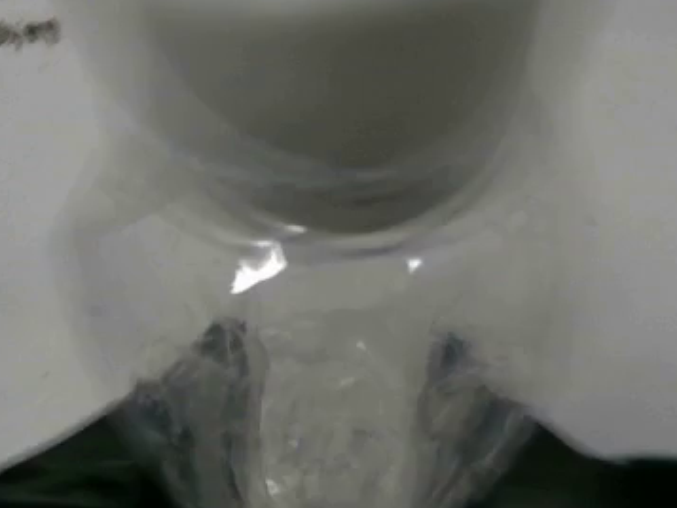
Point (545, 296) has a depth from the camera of 10 in.
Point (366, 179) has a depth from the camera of 11 in.
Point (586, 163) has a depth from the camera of 11 in.
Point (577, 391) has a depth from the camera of 10 in.
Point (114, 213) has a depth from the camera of 10 in.
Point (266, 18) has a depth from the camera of 12 in.
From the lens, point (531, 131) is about 11 in away.
